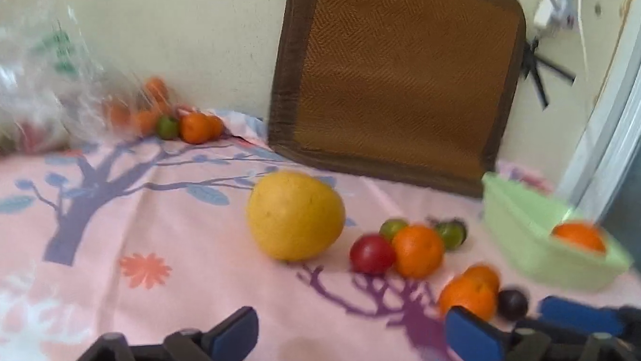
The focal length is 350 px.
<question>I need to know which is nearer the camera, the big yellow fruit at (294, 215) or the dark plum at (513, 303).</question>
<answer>big yellow fruit</answer>
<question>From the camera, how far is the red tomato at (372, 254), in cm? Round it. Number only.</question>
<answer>24</answer>
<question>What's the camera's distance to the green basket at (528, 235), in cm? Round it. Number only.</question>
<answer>31</answer>
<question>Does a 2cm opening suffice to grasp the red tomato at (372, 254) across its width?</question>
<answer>no</answer>
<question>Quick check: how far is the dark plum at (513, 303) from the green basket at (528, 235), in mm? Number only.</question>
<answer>94</answer>
